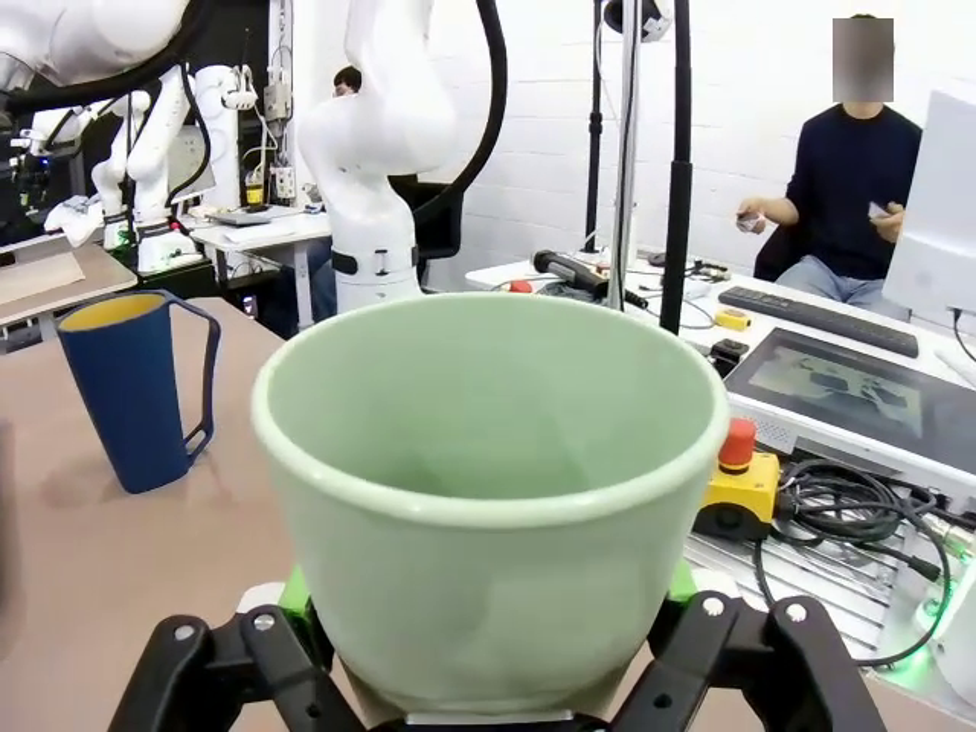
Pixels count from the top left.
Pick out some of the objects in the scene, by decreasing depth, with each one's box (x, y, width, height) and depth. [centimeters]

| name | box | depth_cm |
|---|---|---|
| black chair | [753, 226, 57, 56] | 163.2 |
| yellow tape measure | [715, 310, 35, 21] | 87.3 |
| black keyboard | [718, 287, 202, 71] | 86.9 |
| grey tablet device | [724, 329, 252, 145] | 57.8 |
| red emergency stop button | [718, 418, 38, 55] | 46.6 |
| blue mug | [58, 291, 163, 203] | 26.6 |

